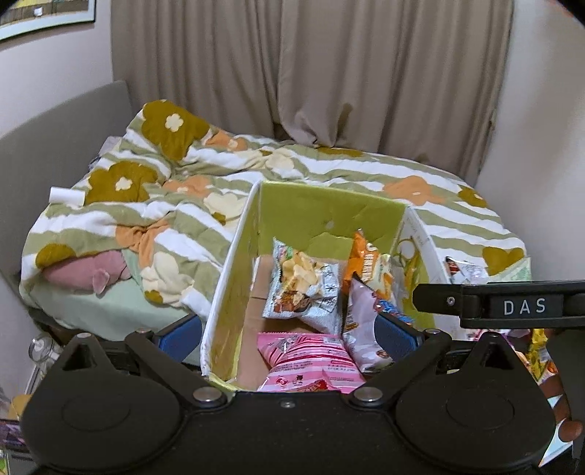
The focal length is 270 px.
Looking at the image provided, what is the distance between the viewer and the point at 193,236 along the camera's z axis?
705mm

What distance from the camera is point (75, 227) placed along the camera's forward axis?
1.909 ft

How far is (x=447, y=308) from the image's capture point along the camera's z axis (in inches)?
5.52

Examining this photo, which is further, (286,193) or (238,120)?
(238,120)

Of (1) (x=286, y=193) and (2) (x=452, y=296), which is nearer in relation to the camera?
(2) (x=452, y=296)

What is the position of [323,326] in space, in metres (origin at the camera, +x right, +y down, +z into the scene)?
(0.046, 0.094, 0.346)

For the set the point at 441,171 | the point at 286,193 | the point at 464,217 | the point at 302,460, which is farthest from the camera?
the point at 441,171

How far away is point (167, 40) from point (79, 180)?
33.26 inches

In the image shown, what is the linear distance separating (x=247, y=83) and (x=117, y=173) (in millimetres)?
798

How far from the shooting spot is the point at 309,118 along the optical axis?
1284 millimetres

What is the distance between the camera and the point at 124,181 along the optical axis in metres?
0.84

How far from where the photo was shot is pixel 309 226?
43.9 centimetres

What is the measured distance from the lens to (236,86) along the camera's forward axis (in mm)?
1223

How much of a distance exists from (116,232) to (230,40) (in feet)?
3.57

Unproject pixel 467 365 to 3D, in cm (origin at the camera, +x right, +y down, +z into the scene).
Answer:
(5.6, 3.5, 6.6)

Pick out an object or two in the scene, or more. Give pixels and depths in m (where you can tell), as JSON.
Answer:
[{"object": "silver chip bag", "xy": [300, 285], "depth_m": 0.338}, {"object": "floral striped duvet", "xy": [183, 190]}, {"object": "pink bag", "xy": [307, 362]}, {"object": "cardboard box", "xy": [311, 212], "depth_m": 0.426}, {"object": "orange bag", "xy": [366, 263], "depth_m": 0.364}]

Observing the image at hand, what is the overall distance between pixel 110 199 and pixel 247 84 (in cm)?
90.5

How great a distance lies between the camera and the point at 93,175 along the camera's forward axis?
2.606ft
